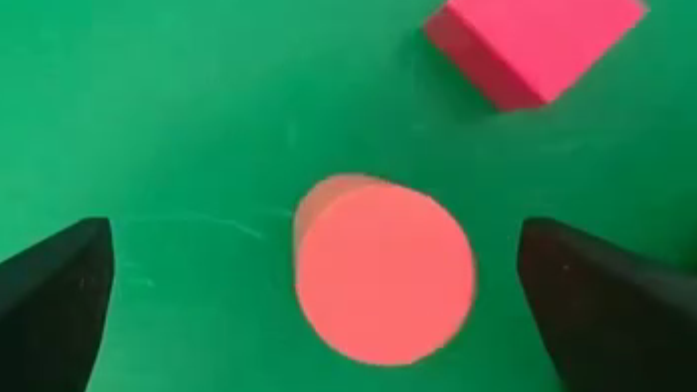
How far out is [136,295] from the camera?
17.3cm

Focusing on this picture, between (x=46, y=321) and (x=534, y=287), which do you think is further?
(x=534, y=287)

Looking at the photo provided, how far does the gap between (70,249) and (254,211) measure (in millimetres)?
88

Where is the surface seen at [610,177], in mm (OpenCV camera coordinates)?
(68, -6, 183)

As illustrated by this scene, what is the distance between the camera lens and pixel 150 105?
0.172 meters

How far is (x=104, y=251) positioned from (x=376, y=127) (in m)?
0.093

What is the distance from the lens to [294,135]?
175mm

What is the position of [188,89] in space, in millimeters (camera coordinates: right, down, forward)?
(-44, -29, 173)

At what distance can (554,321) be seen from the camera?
10.3 cm

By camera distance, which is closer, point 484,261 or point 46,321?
point 46,321

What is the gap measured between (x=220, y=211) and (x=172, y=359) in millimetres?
44

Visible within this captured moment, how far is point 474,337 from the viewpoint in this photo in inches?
7.19

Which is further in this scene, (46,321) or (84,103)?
(84,103)

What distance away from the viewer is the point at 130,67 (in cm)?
17.0

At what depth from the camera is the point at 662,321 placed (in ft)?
0.263

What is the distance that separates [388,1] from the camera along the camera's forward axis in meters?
0.176

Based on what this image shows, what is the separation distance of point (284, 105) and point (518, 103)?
5.9cm

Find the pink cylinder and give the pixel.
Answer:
(386,269)
